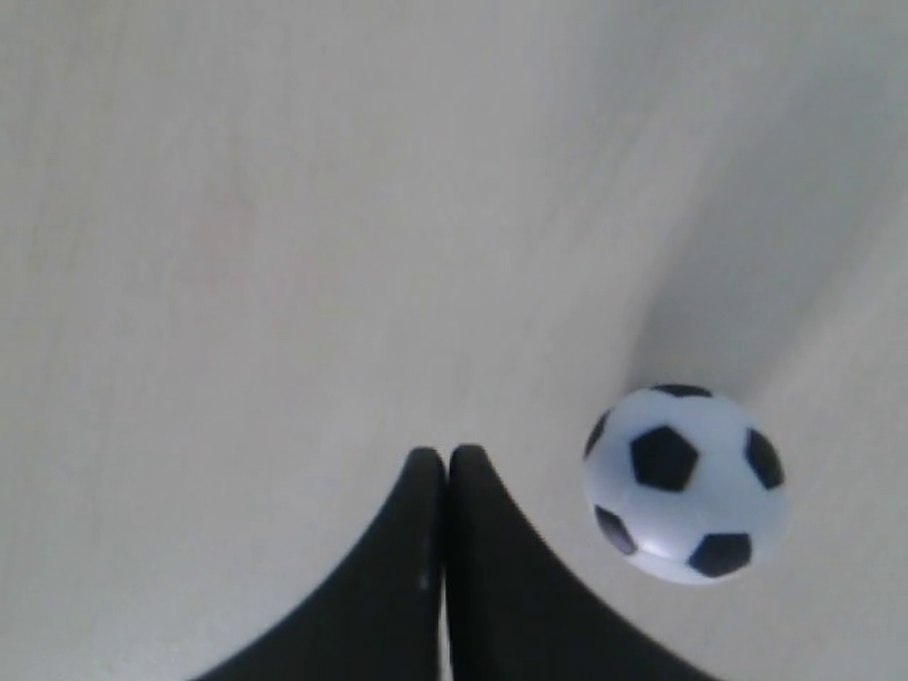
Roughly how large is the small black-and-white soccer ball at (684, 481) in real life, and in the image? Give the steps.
True size ≈ 3.2 cm
Endpoints: (598, 525), (768, 440)
Apparent size = √((768 − 598)² + (525 − 440)²) = 190 px
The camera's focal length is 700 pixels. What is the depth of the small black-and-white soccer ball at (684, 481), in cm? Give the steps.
Distance = focal length × true size ÷ apparent size = 700 × 3.2 ÷ 190 = 11.8 cm
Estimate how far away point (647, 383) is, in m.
0.143
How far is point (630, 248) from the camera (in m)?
0.135
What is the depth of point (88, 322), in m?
0.141
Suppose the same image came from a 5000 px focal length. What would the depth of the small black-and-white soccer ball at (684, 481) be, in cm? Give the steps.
Distance = focal length × true size ÷ apparent size = 5000 × 3.2 ÷ 190 = 84.2 cm
